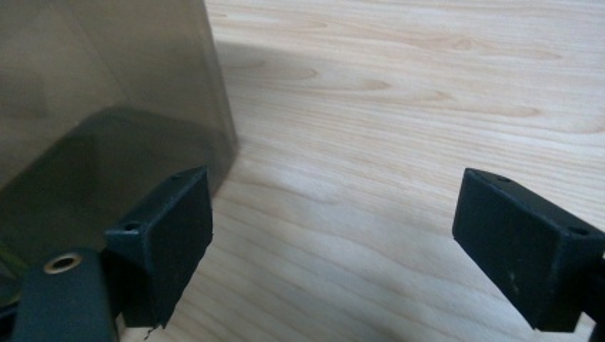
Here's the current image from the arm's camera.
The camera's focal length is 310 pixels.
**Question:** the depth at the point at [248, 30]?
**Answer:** 10.3 in

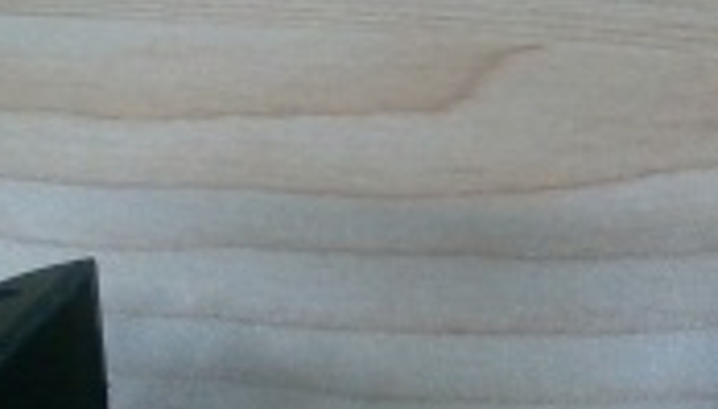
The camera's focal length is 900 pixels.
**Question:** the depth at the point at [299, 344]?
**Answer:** 4.3 in

